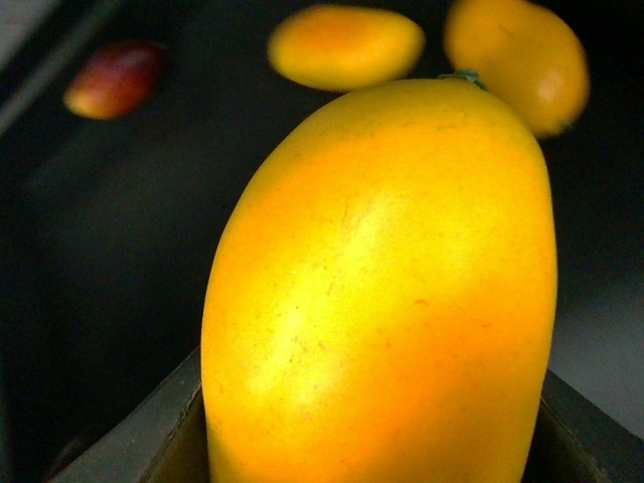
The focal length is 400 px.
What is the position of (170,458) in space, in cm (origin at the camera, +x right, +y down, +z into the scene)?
(-2.4, 3.3, 6.2)

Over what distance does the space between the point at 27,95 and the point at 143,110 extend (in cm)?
14.0

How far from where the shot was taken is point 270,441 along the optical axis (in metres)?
0.060

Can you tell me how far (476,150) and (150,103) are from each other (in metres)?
0.496

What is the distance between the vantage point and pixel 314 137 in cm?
6.9

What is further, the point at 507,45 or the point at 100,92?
the point at 100,92

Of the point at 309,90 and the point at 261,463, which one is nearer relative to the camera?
the point at 261,463

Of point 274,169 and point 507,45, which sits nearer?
point 274,169

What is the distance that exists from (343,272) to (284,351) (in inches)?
0.59

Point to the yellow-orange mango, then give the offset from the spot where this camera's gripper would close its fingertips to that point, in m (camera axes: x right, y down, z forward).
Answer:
(382, 291), offset (0.001, -0.016, -0.042)

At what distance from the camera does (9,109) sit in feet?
1.573

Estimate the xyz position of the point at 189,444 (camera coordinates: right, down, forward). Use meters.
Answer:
(-0.023, 0.034, 0.068)

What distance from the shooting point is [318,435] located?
0.058 meters

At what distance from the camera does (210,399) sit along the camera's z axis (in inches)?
2.70

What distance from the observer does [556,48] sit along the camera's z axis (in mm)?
235

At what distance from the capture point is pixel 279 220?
6.4 cm

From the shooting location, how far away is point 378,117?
0.066 meters

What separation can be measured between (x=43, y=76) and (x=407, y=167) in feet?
1.854
